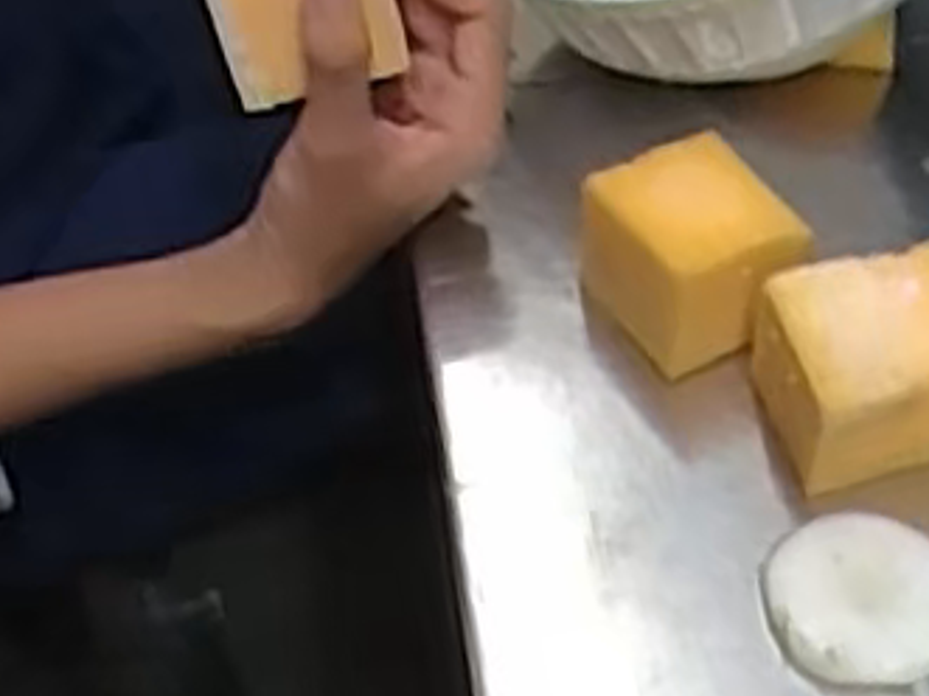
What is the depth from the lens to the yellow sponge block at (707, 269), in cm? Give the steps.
Opposite edges: (586, 178), (749, 345)
Real size across the line of sight ≈ 7.1 cm
Size in the image = √((749 − 586)² + (345 − 178)²) = 233 px
Focal length ≈ 1700 px
Distance from the camera = focal length × real size / size in the image = 1700 × 7.1 / 233 = 51.8 cm
